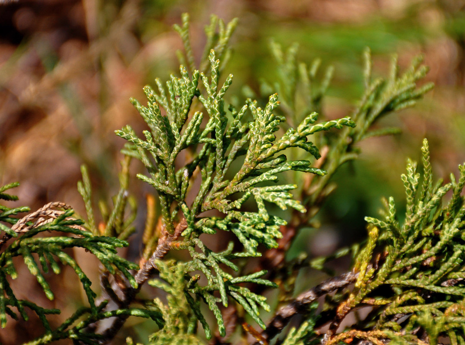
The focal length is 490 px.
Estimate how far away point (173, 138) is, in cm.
11.1
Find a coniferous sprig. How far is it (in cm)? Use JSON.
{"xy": [220, 173], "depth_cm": 10.9}
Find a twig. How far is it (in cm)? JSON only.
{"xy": [140, 281], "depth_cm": 11.7}
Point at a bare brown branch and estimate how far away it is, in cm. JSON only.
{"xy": [304, 302], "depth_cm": 12.0}
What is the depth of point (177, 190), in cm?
10.8
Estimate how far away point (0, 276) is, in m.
0.10
